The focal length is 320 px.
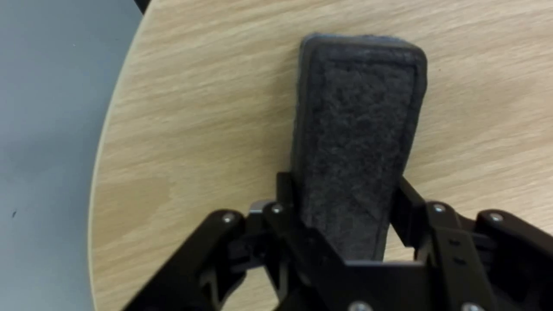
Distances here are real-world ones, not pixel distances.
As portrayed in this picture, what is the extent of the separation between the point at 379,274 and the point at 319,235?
0.067 feet

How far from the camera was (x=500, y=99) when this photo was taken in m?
0.157

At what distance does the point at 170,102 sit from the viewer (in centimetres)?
15.1

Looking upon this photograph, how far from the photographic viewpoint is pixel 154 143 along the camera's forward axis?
15.9 cm

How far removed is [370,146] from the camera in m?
0.142

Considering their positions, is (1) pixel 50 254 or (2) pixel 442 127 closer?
(2) pixel 442 127

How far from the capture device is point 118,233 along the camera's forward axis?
18.2cm

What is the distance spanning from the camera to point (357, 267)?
9.4 centimetres

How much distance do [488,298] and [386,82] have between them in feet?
0.285

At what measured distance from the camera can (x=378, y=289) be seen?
86mm

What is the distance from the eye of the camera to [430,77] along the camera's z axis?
0.495ft

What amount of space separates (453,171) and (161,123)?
0.157m

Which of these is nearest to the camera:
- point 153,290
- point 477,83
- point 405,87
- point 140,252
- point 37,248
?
point 153,290

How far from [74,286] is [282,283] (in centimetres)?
23.2

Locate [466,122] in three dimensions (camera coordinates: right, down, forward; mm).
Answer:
(96, -17, 162)

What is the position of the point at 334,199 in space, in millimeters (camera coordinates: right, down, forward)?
(26, 20, 151)

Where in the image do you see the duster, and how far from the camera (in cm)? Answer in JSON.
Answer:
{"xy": [360, 121], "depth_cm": 13.8}

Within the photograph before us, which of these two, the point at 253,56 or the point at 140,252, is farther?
the point at 140,252
